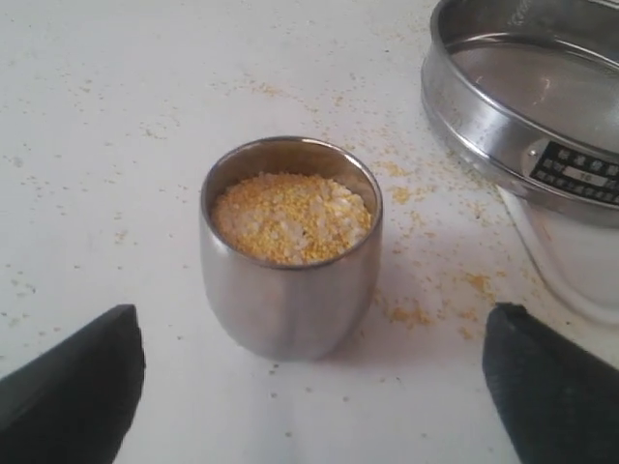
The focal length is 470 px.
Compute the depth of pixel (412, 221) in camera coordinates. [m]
around 0.267 m
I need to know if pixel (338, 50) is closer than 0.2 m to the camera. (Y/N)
N
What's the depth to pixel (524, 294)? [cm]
around 23.8 cm
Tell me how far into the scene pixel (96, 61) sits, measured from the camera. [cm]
around 35.6 cm
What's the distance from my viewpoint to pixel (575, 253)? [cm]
around 26.1 cm
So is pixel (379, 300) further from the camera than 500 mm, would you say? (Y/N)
N
